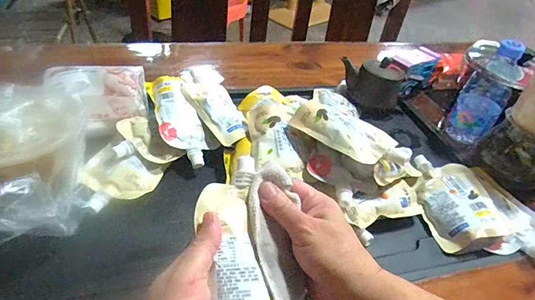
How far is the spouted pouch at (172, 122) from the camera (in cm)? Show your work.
Edge pixels: (160, 76), (196, 168)
Physical size ≈ 13.5 cm
Apparent size = √((196 − 160)² + (168 − 76)²) = 99 px
Focal length ≈ 370 px
Depth = focal length × physical size ÷ apparent size = 370 × 13.5 ÷ 99 = 50.5 cm
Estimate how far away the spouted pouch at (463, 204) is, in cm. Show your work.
Edge pixels: (420, 154), (474, 251)
Physical size ≈ 14.5 cm
Apparent size = √((474 − 420)² + (251 − 154)²) = 111 px
Depth = focal length × physical size ÷ apparent size = 370 × 14.5 ÷ 111 = 48.3 cm
